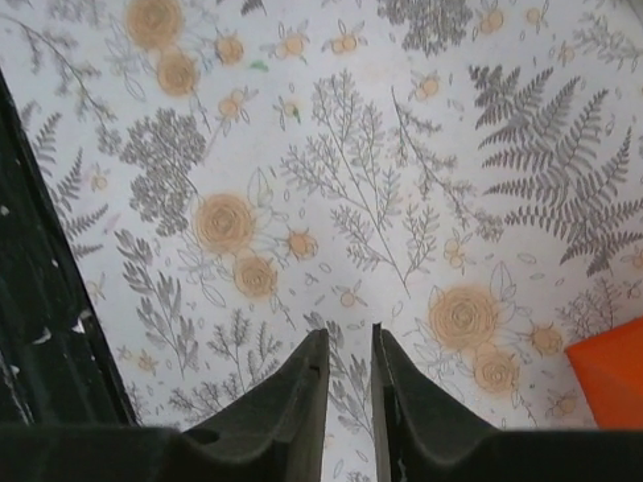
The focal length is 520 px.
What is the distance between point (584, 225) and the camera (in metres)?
0.33

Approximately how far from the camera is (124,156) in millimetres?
368

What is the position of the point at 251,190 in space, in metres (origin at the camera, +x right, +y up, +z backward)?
(-0.047, 0.033, -0.356)

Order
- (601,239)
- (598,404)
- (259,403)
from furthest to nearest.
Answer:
(601,239) → (598,404) → (259,403)

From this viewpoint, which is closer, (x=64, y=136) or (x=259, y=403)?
(x=259, y=403)

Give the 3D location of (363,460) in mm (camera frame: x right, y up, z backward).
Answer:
(29, -148, -341)

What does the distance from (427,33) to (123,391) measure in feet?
1.05

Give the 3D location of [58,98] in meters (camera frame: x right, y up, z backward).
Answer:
(-0.181, 0.098, -0.375)

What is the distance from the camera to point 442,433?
75 millimetres

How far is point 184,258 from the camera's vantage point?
1.182 ft

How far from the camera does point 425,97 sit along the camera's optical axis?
342 mm

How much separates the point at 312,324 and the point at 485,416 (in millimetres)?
131

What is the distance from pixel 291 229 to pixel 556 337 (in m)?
0.19

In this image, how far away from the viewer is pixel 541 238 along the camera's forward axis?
330 mm

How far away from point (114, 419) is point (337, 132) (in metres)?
0.25

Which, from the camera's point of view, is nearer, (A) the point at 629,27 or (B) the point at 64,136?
(A) the point at 629,27

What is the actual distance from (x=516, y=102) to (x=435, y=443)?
311mm

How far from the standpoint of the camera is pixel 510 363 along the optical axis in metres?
0.33

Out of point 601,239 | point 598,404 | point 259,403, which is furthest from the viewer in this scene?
point 601,239

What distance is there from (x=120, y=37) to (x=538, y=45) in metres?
0.28

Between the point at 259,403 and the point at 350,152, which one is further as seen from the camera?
the point at 350,152

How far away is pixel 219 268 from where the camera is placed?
1.171 ft

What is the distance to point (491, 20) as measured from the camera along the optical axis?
0.34 m
